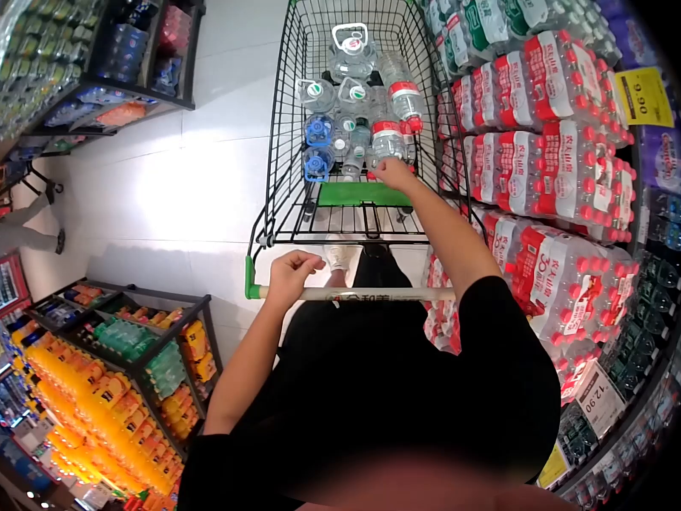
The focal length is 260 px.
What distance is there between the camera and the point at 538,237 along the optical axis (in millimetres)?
522

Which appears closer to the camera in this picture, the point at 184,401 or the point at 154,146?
the point at 184,401

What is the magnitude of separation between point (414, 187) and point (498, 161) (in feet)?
1.618

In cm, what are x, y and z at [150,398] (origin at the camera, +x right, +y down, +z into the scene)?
(-97.5, 78.0, 95.9)

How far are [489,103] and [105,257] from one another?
2.664 m

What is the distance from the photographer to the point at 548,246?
0.474 metres

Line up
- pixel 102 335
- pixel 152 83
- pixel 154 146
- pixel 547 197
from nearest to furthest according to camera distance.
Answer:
pixel 547 197 < pixel 152 83 < pixel 102 335 < pixel 154 146

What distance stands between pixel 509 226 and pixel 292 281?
63.6 centimetres

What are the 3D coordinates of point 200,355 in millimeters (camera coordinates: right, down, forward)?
(-869, 642, 1394)

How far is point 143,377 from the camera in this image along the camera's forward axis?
3.027 ft

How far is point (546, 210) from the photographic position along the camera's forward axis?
53.4 centimetres

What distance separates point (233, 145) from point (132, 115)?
0.709m

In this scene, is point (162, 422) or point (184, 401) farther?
point (184, 401)

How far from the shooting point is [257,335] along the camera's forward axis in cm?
41.2

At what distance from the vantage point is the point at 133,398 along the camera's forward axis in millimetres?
748

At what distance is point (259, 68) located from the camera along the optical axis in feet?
3.589

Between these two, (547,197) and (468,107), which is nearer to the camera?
(547,197)

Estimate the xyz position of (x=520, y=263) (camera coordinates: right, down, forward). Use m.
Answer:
(0.502, 0.023, 0.598)

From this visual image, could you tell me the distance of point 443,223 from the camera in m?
0.406

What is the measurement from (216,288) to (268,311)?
1.357m

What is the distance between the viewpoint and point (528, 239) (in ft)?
1.846

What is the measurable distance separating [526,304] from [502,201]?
323 mm

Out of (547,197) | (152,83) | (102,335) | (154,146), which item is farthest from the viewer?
(154,146)
